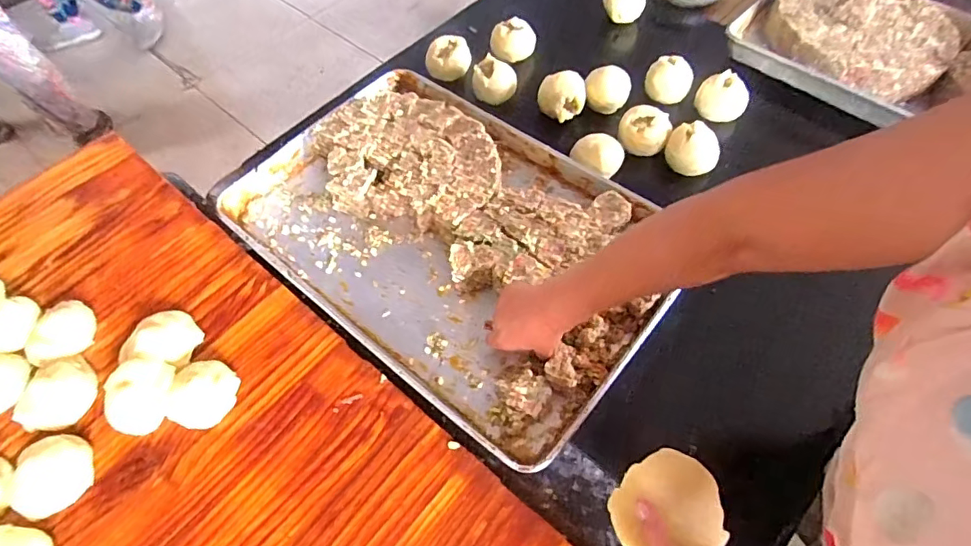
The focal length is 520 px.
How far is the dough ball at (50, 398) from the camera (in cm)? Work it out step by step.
Endpoints: (20, 396), (97, 395)
True size ≈ 9.0 cm
Size in pixels = √((97 − 20)² + (396 − 395)²) = 77 px
Depth = focal length × true size ÷ size in pixels = 520 × 9.0 ÷ 77 = 60.8 cm
